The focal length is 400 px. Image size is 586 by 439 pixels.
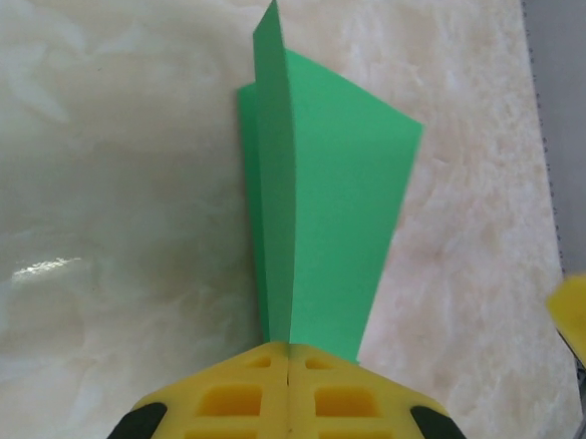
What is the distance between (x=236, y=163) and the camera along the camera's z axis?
0.563ft

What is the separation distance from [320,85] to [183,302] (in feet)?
0.422

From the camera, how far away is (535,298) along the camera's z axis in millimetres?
387

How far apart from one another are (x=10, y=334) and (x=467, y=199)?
29.6 cm

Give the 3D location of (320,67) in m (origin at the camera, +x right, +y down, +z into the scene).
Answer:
(0.015, -0.081, 0.209)

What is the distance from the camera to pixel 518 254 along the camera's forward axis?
366 mm

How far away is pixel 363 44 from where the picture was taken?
0.237 meters

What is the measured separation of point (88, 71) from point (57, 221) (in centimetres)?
5.3

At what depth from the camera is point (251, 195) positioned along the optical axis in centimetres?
17.5

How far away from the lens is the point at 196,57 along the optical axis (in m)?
0.162

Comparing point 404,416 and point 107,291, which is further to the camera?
point 107,291

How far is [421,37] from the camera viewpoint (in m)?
0.282

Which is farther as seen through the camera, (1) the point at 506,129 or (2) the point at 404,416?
(1) the point at 506,129

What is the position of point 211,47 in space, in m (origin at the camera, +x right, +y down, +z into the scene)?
(-0.035, -0.074, 0.167)

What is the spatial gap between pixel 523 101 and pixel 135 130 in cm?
40.2

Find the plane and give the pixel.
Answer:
(318, 205)

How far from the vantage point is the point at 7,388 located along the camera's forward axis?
0.114 metres
